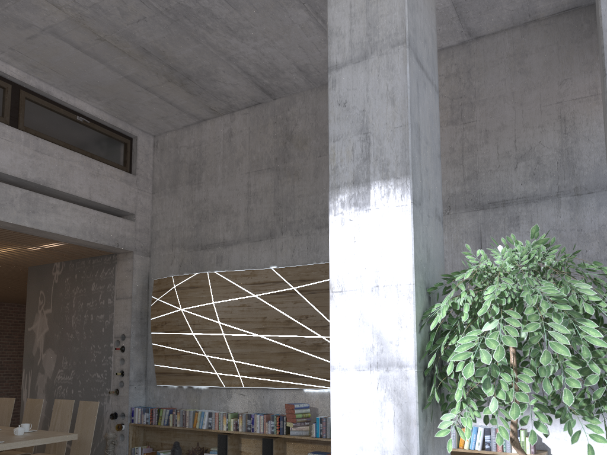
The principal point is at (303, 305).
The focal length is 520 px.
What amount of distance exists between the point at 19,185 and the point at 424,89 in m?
5.64

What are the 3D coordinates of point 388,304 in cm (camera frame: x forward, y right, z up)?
(225, 37, 1)

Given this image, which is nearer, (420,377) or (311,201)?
(420,377)

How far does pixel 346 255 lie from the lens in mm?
2377

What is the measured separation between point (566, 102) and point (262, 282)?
3.86m

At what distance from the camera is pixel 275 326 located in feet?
21.3

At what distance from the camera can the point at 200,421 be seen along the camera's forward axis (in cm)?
666

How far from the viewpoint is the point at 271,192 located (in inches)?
268

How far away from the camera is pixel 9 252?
762 centimetres

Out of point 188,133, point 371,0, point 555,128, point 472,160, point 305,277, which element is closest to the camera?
point 371,0

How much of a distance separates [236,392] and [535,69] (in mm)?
5034

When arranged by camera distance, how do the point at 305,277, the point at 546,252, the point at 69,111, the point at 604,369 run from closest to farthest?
the point at 604,369 < the point at 546,252 < the point at 305,277 < the point at 69,111

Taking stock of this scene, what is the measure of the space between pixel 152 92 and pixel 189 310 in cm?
286

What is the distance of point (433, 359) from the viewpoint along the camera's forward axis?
7.07ft

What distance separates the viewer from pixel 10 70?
6094mm

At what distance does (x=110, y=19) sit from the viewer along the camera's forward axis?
5.30 meters

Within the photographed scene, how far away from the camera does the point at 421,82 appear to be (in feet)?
8.13

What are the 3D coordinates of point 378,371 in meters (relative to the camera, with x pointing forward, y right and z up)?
(2.25, 0.32, -0.29)

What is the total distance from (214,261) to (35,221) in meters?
2.23

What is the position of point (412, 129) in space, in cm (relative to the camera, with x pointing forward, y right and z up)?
(231, 49, 78)

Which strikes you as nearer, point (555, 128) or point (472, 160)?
point (555, 128)

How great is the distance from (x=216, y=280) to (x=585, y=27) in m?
4.91

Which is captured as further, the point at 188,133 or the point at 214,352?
the point at 188,133
